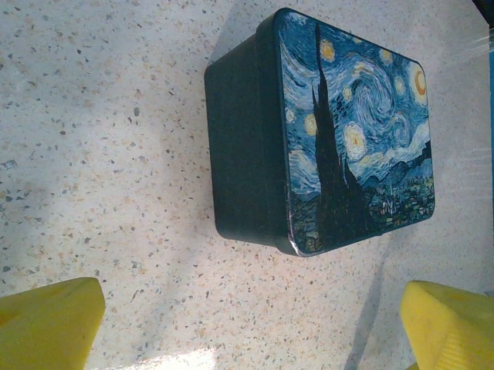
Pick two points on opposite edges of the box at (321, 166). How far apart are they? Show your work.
Real span: about 12.6 cm
Edge pixels: (310, 17), (328, 249)
Span in the image = sqrt((328 - 310)^2 + (249 - 17)^2) = 233 px
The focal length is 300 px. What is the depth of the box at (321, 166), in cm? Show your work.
Distance from the camera = focal length * real span / span in the image = 300 * 12.6 / 233 = 16.2 cm
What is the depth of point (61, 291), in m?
0.079
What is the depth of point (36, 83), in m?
0.148
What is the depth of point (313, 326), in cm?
26.1
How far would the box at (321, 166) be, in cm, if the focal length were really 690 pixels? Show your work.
Distance from the camera = focal length * real span / span in the image = 690 * 12.6 / 233 = 37.3 cm
